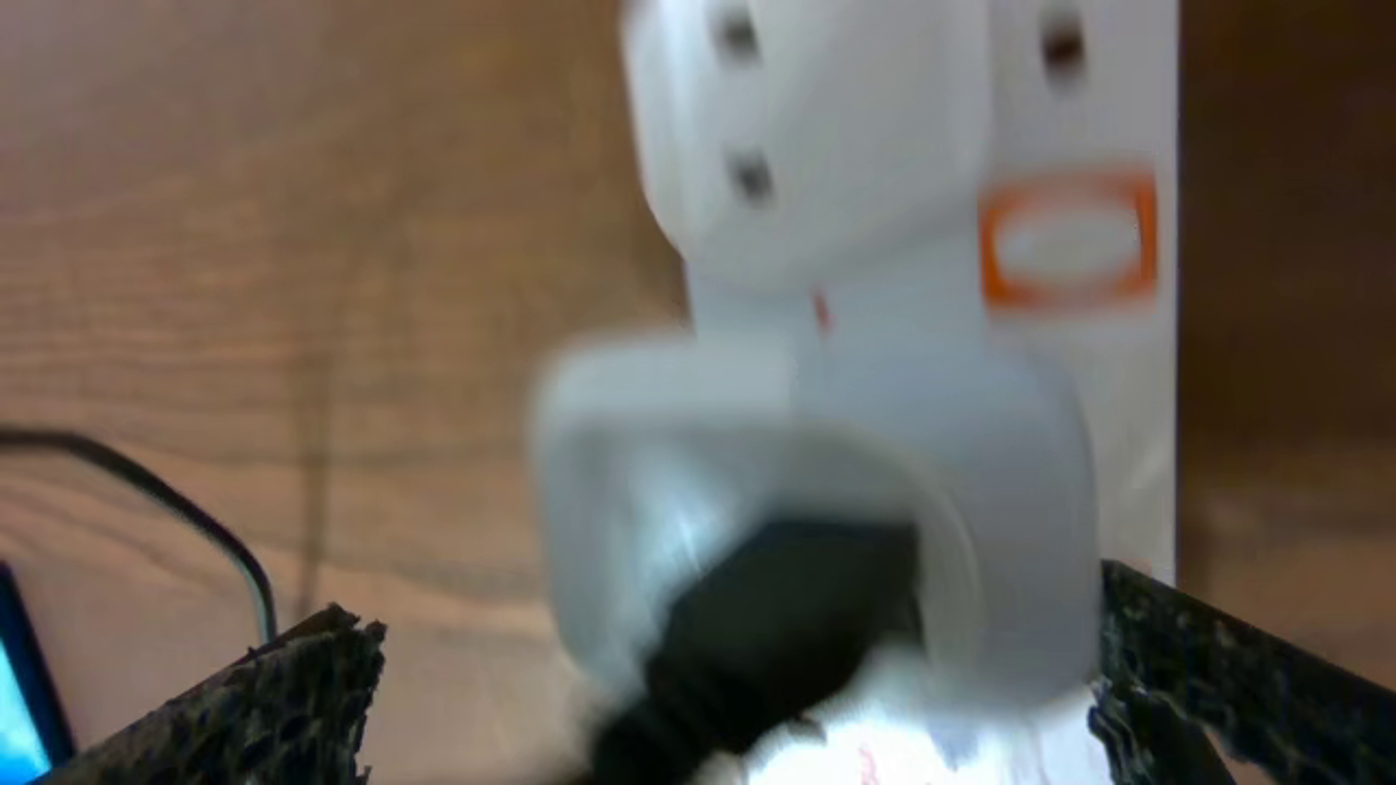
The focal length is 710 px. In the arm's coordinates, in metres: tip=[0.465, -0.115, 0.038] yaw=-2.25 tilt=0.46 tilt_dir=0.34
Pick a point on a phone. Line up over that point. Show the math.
Phone: at (35, 740)
Where the gripper would land: (790, 521)
Error right in the picture ≈ -0.322 m
Error up in the picture ≈ -0.149 m
Picture right, in the arm's axes = (cos(yaw), sin(yaw)) = (cos(-2.25), sin(-2.25)) = (-0.628, -0.778)
Picture up, in the arm's axes = (-sin(yaw), cos(yaw)) = (0.778, -0.628)
Move = error right · picture right + error up · picture up = -0.322 · (-0.628, -0.778) + (-0.149) · (0.778, -0.628) = (0.086, 0.344) m
New position = tip + move = (0.465, -0.115) + (0.086, 0.344) = (0.551, 0.229) m
Distance to move = √(0.086² + 0.344²) = 0.355 m
Lined up before moving (within 0.02 m)? 0.355 ≥ 0.02, so no
